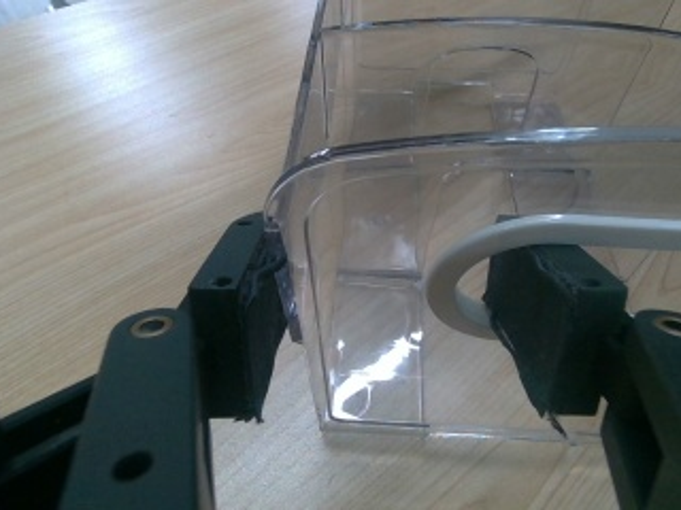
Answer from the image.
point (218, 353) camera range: 0.081 metres.
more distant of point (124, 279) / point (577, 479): Point (124, 279).
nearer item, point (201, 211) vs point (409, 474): Point (409, 474).
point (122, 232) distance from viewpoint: 0.253 metres.
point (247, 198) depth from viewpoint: 0.267 metres.
